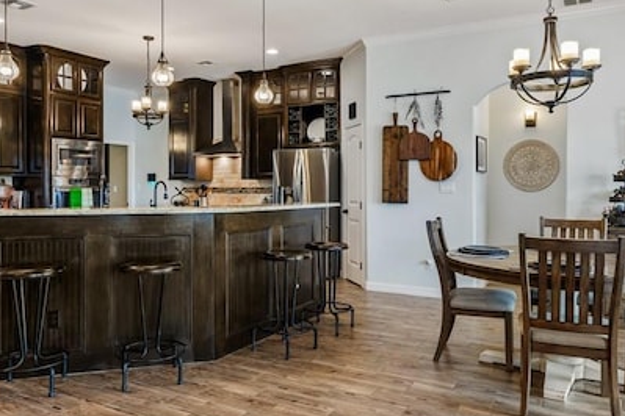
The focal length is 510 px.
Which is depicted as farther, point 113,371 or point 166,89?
point 166,89

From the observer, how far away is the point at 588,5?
476 cm

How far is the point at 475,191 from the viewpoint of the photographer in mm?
5580

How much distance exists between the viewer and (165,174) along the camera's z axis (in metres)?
8.86

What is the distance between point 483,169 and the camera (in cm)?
615

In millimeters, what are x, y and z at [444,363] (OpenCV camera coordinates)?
(889, 1050, 3508)

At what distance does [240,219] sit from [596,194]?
11.3 feet

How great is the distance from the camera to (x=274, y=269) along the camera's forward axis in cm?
417

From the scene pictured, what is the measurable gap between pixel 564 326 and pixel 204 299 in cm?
219

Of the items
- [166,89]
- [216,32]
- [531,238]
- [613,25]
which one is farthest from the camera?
[166,89]

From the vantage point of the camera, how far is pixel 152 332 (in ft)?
11.4

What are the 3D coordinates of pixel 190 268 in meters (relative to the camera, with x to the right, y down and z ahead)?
(-0.82, 0.40, 3.46)

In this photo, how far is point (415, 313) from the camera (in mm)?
4940

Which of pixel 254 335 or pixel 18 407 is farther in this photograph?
pixel 254 335

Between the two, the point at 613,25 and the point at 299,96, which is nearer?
the point at 613,25

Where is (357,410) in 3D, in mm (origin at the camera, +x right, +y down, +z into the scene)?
(243, 1079, 2777)

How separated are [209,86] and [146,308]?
544 centimetres

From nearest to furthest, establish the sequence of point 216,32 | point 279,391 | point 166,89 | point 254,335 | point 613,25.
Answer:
point 279,391 → point 254,335 → point 613,25 → point 216,32 → point 166,89

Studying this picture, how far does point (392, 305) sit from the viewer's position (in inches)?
207

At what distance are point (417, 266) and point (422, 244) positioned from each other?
9.9 inches

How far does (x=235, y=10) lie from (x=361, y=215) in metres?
2.77

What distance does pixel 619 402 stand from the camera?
2.69 metres

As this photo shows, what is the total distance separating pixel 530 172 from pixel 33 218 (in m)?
6.19
